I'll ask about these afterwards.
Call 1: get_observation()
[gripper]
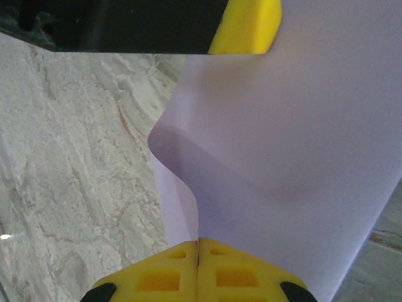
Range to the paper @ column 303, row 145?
~3.9 inches.
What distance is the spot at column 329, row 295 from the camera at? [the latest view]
~3.6 inches.
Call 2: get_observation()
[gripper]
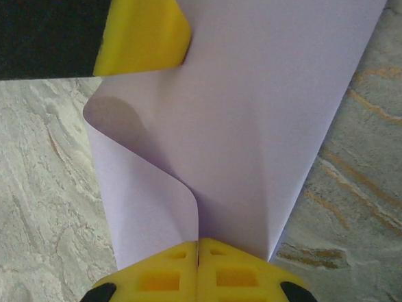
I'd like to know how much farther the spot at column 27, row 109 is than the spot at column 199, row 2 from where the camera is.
~2.7 inches.
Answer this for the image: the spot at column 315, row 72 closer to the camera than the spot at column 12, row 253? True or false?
True.
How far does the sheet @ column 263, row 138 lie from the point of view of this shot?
~3.4 inches.
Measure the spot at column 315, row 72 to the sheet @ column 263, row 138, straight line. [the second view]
~1.0 inches.
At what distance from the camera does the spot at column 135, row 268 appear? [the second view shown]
~2.8 inches.
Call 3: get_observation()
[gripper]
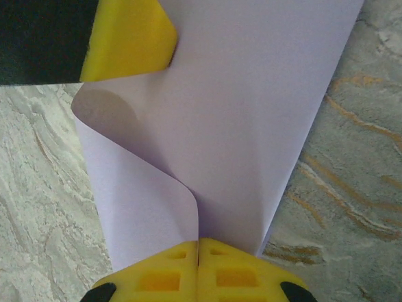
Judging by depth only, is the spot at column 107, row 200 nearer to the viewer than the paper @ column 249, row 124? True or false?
False.
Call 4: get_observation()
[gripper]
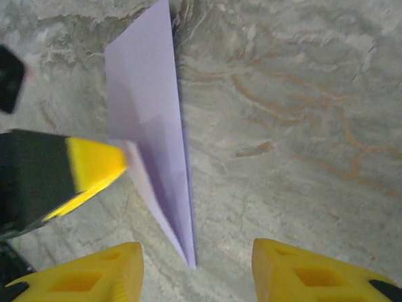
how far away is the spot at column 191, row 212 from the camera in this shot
~7.3 inches.
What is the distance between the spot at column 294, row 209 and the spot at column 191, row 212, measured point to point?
~2.9 inches.
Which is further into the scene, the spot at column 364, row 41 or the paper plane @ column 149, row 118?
The paper plane @ column 149, row 118.
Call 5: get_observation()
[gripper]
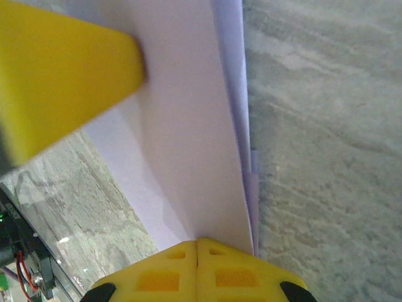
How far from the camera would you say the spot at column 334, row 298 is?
~2.6 inches.
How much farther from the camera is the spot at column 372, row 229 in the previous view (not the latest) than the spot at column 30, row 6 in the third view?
2.3 inches.
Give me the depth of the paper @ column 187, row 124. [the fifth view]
~3.1 inches.
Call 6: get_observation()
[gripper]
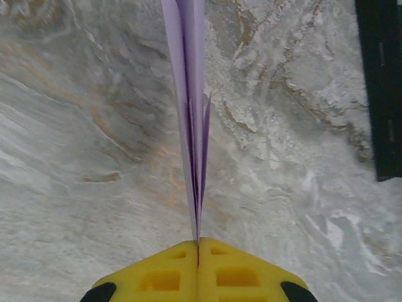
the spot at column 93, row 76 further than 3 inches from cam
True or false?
True.
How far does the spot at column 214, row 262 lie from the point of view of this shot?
~2.9 inches.
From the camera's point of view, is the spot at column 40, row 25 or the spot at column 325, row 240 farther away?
The spot at column 325, row 240.
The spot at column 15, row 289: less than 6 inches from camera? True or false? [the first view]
False.
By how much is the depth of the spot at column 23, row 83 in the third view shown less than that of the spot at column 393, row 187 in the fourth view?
2.0 inches.
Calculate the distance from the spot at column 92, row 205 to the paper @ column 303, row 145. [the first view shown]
~5.2 inches.
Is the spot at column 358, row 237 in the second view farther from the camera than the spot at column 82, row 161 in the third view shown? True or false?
False.
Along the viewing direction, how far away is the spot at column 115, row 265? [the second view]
~4.8 inches.
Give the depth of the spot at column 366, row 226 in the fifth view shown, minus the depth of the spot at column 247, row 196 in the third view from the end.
-4.1 inches.
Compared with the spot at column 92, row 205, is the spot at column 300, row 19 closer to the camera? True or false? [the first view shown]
True.
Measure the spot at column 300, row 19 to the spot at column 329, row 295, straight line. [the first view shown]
~3.9 inches.
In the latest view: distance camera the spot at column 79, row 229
~7.0 inches.
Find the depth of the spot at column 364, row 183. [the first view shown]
~3.4 inches.
